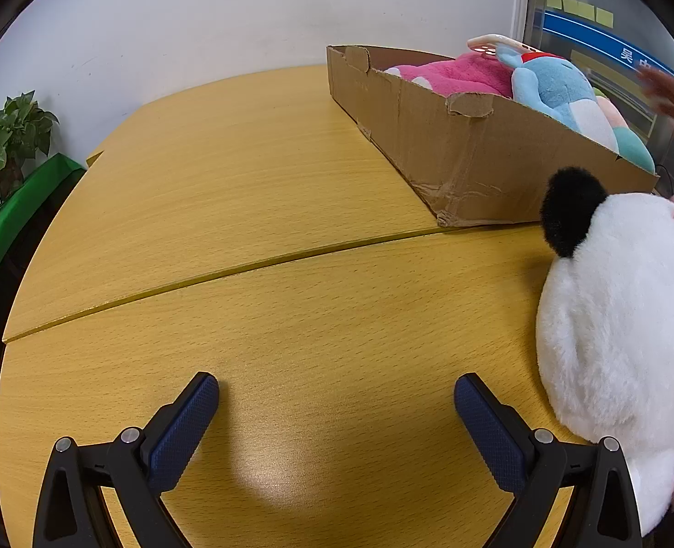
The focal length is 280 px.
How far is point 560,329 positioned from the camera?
0.307 feet

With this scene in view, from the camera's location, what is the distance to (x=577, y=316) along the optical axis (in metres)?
0.087

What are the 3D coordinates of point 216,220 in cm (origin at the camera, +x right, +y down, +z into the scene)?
(-8.5, -3.8, 18.3)

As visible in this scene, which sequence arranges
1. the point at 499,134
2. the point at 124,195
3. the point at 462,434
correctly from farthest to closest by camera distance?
the point at 124,195 → the point at 499,134 → the point at 462,434

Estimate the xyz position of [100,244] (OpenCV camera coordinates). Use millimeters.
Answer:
(-205, -30, 179)

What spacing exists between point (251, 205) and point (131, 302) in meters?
0.107

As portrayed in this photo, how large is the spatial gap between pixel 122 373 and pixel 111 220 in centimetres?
16.7

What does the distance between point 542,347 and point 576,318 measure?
2.4 cm

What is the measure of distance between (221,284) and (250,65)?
0.806 meters

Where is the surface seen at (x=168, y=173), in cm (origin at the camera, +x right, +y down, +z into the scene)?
(-17.3, -10.6, 24.0)

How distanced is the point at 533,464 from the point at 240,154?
29.9 centimetres

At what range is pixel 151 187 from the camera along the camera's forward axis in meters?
0.226

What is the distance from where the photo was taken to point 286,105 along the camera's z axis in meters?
0.350

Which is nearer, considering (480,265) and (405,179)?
(480,265)

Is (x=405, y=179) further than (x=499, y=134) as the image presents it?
Yes

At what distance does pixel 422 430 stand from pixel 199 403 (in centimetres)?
9.1

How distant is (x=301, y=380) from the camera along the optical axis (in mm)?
115

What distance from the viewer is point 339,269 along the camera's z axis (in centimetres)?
15.5

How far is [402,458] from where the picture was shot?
9.3 cm

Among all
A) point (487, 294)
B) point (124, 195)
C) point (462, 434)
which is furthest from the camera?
point (124, 195)

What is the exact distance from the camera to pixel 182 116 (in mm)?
383

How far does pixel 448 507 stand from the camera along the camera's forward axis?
77 millimetres

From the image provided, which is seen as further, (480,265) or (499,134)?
(480,265)
